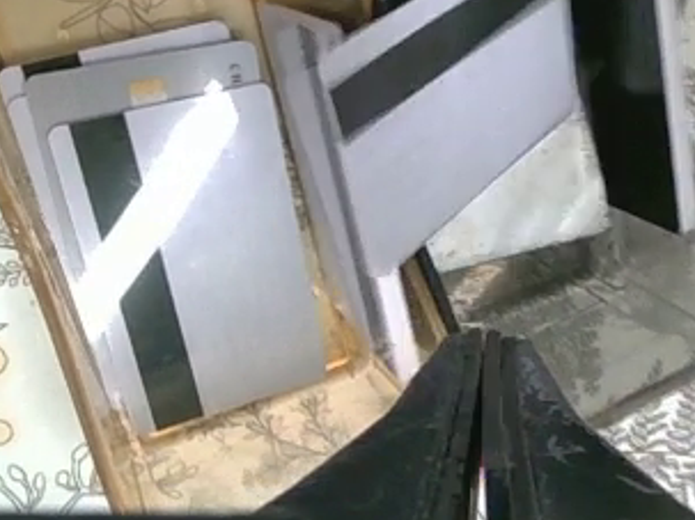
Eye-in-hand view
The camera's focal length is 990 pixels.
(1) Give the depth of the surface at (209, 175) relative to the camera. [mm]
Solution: about 255 mm
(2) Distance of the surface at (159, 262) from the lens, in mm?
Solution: about 256 mm
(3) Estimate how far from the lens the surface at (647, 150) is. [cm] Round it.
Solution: about 25 cm
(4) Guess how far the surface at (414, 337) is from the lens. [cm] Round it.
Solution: about 23 cm
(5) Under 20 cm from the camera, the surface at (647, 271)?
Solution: nope
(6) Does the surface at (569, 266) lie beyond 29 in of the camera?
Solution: nope
